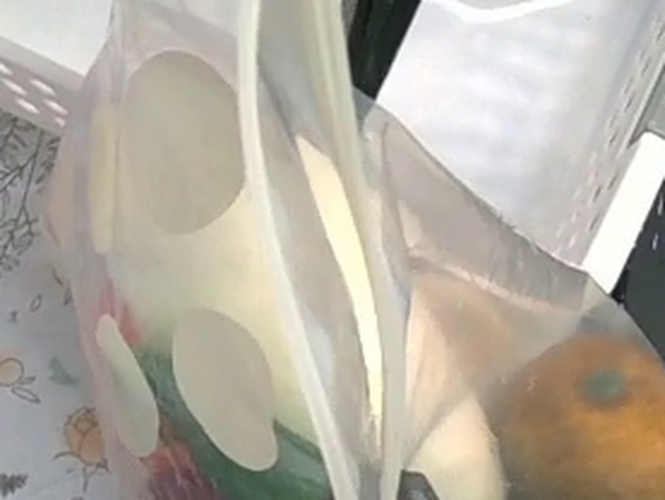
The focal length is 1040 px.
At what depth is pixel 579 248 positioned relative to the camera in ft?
0.998

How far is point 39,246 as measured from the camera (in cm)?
36.7

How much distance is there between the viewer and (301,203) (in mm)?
142

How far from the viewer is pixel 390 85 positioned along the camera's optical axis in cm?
39.1

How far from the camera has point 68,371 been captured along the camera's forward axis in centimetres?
35.5

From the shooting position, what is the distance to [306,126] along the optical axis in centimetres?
14.4

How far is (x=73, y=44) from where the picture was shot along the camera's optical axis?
38.7 cm

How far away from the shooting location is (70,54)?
1.268 feet

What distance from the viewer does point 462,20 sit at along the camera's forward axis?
1.307ft

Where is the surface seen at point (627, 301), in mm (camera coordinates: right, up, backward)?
(108, -19, -370)
